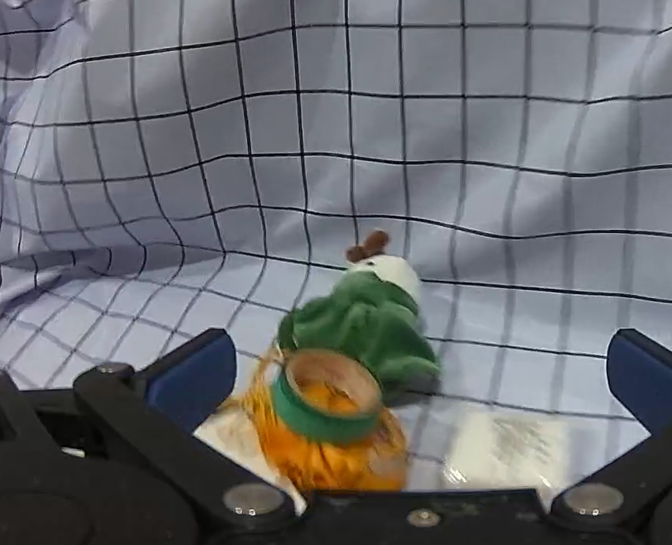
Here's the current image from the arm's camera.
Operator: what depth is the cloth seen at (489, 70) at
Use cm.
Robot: About 29.4 centimeters
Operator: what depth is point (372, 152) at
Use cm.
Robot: About 34.5 centimeters
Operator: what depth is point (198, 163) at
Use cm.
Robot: About 36.8 centimeters
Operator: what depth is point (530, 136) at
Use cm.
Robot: About 30.3 centimeters
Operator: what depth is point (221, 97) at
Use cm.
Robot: About 34.0 centimeters
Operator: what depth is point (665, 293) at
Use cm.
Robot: About 29.4 centimeters
